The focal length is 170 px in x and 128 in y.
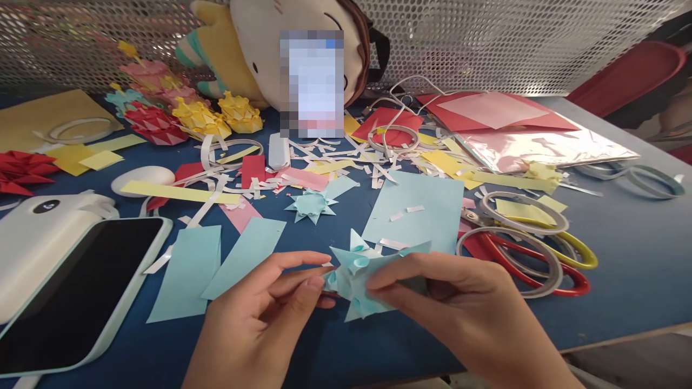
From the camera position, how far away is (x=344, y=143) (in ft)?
0.99

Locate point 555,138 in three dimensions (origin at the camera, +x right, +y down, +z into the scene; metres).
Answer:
(0.399, -0.142, 0.319)

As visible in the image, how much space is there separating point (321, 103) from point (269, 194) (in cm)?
21.2

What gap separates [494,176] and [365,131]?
240 mm

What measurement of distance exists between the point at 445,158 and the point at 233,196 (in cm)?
33.7

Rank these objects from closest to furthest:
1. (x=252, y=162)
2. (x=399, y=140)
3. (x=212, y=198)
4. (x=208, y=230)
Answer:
(x=208, y=230) → (x=212, y=198) → (x=252, y=162) → (x=399, y=140)

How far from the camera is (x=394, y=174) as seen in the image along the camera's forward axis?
0.859ft

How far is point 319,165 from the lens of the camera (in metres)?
0.27

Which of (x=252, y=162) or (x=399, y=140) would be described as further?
(x=399, y=140)

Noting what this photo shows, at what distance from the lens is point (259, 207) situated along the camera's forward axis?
0.22 metres

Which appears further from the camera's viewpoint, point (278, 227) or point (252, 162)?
point (252, 162)

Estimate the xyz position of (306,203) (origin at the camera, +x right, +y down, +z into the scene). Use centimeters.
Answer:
(-4.8, 1.4, 21.5)

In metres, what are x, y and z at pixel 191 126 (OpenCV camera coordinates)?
(-0.229, -0.136, 0.254)

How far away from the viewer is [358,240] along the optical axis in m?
0.15

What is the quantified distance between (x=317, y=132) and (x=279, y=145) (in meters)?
0.07

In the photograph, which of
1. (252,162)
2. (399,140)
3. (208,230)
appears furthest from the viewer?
(399,140)

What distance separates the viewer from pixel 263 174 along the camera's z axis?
24.9cm

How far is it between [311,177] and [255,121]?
0.587 feet

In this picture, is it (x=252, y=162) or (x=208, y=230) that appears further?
(x=252, y=162)

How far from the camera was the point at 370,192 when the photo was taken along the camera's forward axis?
0.793 ft

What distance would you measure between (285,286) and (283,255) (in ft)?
0.10

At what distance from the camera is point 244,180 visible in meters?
0.24

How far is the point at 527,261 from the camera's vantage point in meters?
0.19
